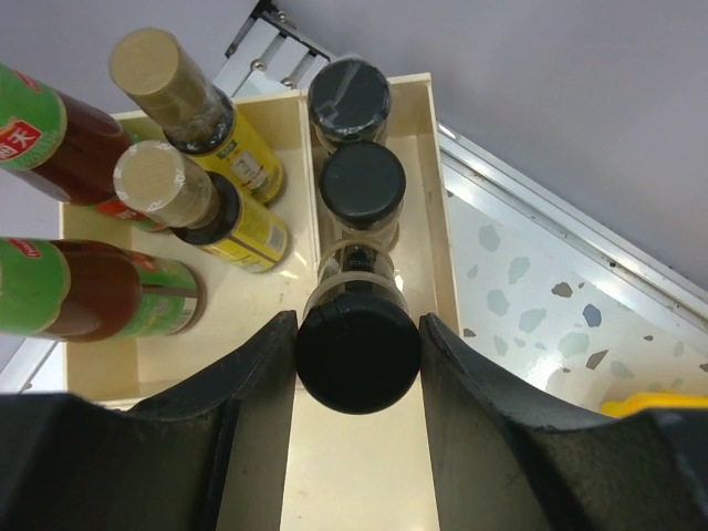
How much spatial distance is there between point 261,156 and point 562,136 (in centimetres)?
18.9

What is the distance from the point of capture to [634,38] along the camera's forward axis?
7.34 inches

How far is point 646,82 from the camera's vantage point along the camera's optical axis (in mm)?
202

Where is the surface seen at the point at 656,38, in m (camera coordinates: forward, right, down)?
(0.180, 0.123, -0.098)

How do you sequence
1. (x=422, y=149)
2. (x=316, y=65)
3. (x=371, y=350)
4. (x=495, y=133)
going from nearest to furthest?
(x=371, y=350) → (x=422, y=149) → (x=495, y=133) → (x=316, y=65)

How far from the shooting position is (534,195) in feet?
1.079

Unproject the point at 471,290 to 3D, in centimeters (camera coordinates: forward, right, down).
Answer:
(30.7, 7.7, 1.3)

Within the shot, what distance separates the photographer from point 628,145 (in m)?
0.246

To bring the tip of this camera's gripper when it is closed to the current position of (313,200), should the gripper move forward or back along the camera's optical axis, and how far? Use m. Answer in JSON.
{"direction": "forward", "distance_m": 0.096}

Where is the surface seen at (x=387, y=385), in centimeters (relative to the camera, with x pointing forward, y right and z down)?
(13.8, 0.8, 3.6)

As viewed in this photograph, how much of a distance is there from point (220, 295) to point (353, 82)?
0.578ft

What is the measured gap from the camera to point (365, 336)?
0.448 feet

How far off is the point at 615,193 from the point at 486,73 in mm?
120

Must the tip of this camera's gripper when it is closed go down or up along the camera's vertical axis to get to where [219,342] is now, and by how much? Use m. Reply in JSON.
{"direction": "down", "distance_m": 0.032}

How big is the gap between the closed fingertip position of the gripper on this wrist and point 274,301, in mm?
170

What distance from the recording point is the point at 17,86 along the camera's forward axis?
0.173m

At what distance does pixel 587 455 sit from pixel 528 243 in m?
0.285

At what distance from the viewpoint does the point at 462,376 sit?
0.091 meters

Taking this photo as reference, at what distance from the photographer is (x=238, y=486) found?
7.6cm

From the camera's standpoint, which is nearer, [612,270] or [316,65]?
[612,270]

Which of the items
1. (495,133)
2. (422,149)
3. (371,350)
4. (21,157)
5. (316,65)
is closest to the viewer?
(371,350)

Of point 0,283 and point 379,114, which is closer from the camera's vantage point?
point 0,283

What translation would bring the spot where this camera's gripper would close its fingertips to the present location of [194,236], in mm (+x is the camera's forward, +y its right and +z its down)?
(55, -78, -35)

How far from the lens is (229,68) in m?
0.349

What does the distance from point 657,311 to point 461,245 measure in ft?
0.495

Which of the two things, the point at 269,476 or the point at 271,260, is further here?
the point at 271,260

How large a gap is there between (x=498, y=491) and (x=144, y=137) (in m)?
0.275
